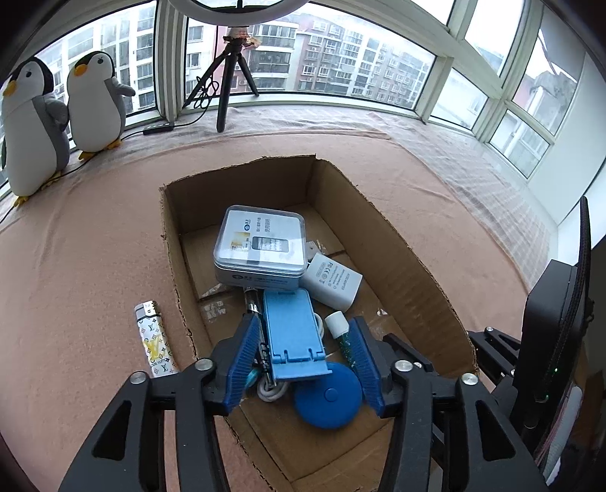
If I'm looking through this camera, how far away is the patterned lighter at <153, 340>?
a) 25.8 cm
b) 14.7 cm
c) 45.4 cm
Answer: b) 14.7 cm
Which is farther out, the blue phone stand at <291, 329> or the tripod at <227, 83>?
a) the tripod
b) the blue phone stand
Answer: a) the tripod
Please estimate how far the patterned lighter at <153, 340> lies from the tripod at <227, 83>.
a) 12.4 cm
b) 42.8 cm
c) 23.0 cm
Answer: b) 42.8 cm
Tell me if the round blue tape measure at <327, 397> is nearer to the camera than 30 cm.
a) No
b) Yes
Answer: b) Yes
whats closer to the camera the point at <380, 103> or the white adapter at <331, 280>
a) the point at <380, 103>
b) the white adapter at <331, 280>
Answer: b) the white adapter at <331, 280>
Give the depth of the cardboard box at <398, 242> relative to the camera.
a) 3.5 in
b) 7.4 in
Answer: b) 7.4 in
